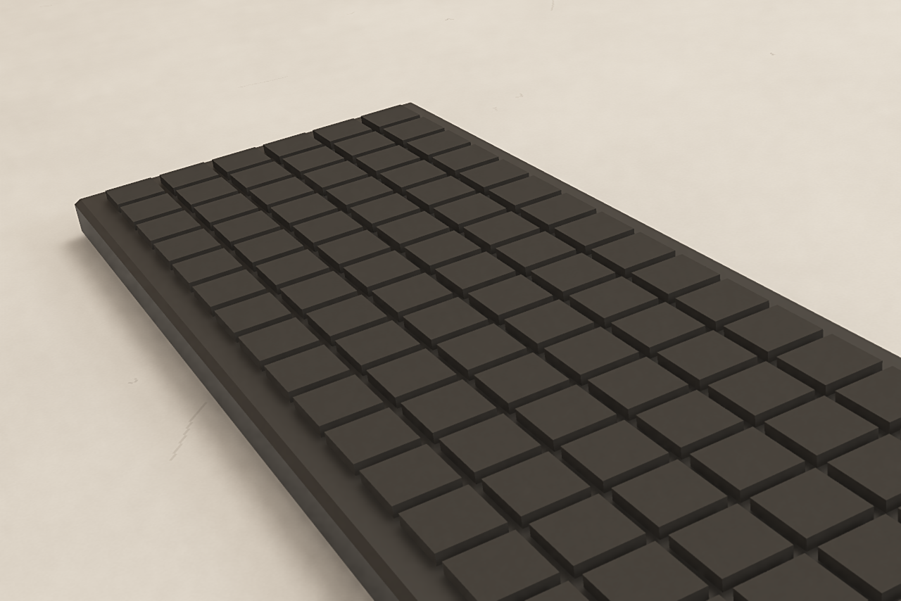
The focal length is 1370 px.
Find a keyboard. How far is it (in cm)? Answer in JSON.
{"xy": [513, 376], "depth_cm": 31.3}
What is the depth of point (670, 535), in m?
0.254
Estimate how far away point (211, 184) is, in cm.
44.9
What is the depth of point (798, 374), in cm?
30.0
